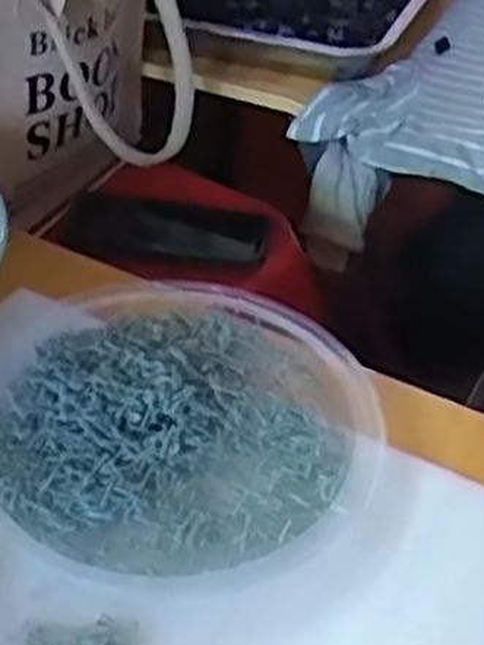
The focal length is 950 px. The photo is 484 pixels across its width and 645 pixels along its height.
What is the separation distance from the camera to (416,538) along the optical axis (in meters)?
0.515

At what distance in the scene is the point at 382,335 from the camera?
1041 mm

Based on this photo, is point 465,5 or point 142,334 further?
point 465,5

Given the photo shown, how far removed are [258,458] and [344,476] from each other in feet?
0.162

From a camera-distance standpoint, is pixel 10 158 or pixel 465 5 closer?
pixel 10 158

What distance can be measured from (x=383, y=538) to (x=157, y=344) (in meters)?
0.184

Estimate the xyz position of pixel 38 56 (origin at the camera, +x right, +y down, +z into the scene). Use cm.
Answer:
(-15.4, -20.2, 71.2)

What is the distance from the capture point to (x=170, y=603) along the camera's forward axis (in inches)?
18.58

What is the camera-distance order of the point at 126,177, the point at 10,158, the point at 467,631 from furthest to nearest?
the point at 126,177 > the point at 10,158 > the point at 467,631

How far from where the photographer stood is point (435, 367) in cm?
102.7

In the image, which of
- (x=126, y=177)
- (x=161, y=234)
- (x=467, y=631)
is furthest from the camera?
(x=161, y=234)

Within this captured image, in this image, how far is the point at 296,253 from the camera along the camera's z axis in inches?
32.06

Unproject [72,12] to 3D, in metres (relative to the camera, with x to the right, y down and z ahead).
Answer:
(-0.129, -0.235, 0.712)

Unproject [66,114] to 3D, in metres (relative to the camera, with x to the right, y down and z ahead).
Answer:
(-0.142, -0.168, 0.760)

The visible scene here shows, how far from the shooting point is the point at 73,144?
0.780 meters

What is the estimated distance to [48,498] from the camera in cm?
51.3

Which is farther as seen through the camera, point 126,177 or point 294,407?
point 126,177

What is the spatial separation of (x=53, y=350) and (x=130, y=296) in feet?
0.240

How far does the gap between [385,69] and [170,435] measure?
432 mm

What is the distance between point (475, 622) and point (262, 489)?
12.7 centimetres

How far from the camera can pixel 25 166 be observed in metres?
0.762

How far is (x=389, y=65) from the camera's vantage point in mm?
834
